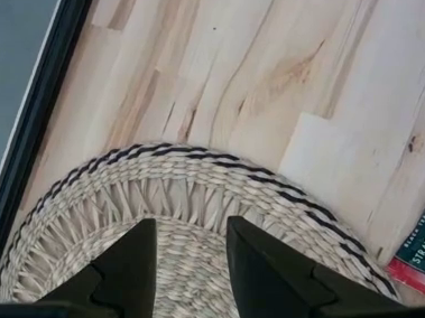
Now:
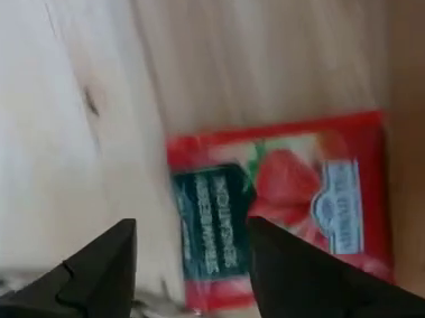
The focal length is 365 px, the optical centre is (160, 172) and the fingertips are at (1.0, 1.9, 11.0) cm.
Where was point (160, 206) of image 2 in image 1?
[410, 212]
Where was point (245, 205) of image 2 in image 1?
out of view
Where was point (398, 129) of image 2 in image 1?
out of view
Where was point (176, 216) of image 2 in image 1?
[415, 222]
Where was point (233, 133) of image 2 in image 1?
out of view
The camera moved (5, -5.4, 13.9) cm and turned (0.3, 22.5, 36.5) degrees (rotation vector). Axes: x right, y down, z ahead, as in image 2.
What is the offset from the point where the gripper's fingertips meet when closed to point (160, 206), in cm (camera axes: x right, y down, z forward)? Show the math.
In image 1: (410, 212)
Lens distortion: small
Without the rotation = (410, 212) rotated by (-0.3, -22.5, -36.5) degrees = (225, 115)
Disparity in y = 115 - 206 = -91 px
Pixels from centre = 115 - 172 = -57 px
Depth = (focal length * move down - pixels from centre * move ahead) / disparity = (365 * (-5.4) - (-57) * 13.9) / (-91) = (-1971 - (-792.3)) / (-91) = -1178.7 / (-91) = 13.0 cm
Right of the camera = (x - centre x) * depth / focal length = (160 - 160) * 13.0 / 365 = 0.0 cm
Down from the camera = (y - centre y) * depth / focal length = (206 - 172) * 13.0 / 365 = 1.2 cm
From the fingertips = (right, down, depth) - fingertips = (0.0, 1.2, 13.0) - (1.0, 1.9, 11.0) = (-1.0, -0.7, 2.0) cm
Between the fingers? no
